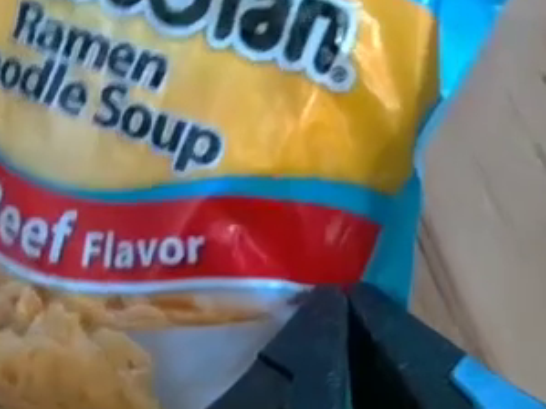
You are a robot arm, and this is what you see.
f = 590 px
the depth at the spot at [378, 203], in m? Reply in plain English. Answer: The camera's distance to the spot at [378, 203] comes out to 0.105 m.
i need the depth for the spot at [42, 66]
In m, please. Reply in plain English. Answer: In this image, the depth of the spot at [42, 66] is roughly 0.115 m.
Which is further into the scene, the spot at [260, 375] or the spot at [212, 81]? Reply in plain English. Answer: Between the spot at [260, 375] and the spot at [212, 81], the one lying at greater depth is the spot at [212, 81].
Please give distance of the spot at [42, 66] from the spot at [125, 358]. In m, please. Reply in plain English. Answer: From the spot at [42, 66] to the spot at [125, 358] it is 0.058 m.
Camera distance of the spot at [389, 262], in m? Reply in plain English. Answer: The spot at [389, 262] has a depth from the camera of 0.109 m.
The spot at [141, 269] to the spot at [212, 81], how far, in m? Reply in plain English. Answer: Measured in 3D, the distance from the spot at [141, 269] to the spot at [212, 81] is 0.036 m.
